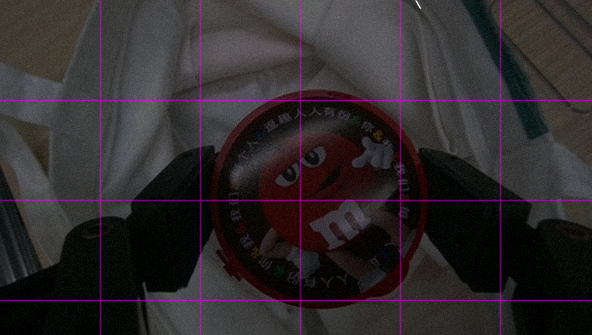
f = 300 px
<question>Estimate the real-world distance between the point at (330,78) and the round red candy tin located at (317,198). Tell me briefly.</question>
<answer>approx 16.5 cm</answer>
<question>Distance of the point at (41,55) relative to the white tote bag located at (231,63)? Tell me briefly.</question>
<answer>I get 19.2 cm.</answer>
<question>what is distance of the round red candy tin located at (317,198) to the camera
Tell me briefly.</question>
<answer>Its depth is about 7.9 cm.</answer>
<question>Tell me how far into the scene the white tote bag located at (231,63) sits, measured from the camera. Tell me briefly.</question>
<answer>The camera is 21.7 cm from the white tote bag located at (231,63).</answer>
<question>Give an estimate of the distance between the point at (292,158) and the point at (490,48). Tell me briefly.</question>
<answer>My estimate is 12.5 cm.</answer>
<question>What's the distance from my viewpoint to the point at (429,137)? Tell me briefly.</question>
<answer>Approximately 19.7 cm.</answer>
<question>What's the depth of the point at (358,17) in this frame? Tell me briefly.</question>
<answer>Roughly 19.2 cm.</answer>
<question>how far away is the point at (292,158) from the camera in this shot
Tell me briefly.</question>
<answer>It's 8.0 cm away.</answer>
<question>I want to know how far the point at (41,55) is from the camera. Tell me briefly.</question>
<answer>The point at (41,55) sits about 27.1 cm away.</answer>
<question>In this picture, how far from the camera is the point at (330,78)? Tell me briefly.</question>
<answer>22.5 cm, roughly.</answer>
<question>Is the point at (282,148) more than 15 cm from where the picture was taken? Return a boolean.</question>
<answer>false</answer>
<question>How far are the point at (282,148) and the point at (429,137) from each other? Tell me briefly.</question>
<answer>Estimated: 14.8 cm.</answer>
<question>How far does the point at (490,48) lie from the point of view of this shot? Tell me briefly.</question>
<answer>Its depth is about 14.3 cm.</answer>
